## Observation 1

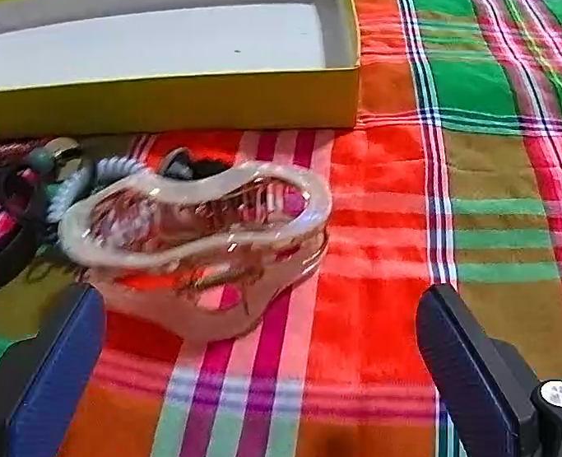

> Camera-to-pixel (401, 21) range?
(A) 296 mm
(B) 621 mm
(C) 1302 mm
(A)
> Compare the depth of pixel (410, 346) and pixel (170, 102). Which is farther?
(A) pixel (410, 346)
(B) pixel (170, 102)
(B)
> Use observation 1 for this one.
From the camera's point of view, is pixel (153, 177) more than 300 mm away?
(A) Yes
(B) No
(B)
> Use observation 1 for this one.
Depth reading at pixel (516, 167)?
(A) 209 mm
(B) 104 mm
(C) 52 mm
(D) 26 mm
(A)
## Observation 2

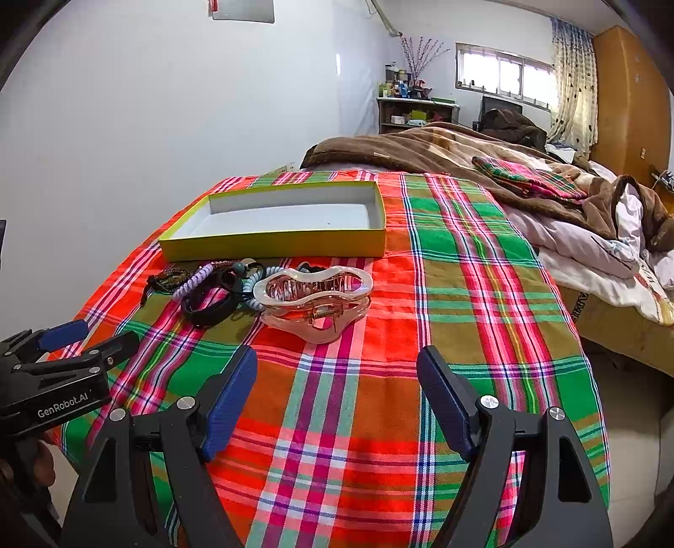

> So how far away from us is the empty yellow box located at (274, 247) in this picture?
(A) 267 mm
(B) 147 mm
(A)
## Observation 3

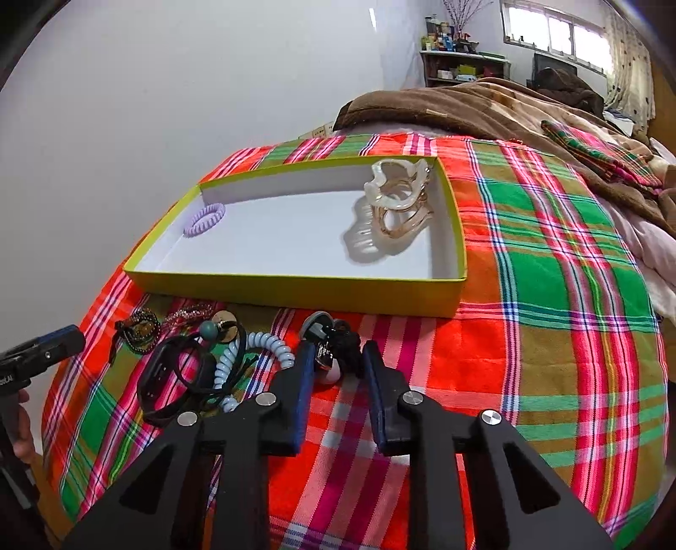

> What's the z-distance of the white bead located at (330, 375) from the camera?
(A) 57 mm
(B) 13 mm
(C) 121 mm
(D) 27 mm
(C)
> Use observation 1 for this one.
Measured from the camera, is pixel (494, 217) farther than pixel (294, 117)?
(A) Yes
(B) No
(B)
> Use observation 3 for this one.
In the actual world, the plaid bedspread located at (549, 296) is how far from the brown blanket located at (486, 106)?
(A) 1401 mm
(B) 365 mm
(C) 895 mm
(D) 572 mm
(D)
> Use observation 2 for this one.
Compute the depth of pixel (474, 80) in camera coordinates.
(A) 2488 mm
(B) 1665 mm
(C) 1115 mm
(B)
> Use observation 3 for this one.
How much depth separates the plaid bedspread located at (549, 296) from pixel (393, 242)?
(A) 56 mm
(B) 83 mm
(A)
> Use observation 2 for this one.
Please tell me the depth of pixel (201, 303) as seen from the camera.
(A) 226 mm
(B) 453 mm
(A)
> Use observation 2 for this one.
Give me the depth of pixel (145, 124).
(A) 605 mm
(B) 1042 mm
(A)
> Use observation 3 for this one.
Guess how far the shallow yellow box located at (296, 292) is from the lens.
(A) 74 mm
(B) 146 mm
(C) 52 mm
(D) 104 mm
(B)
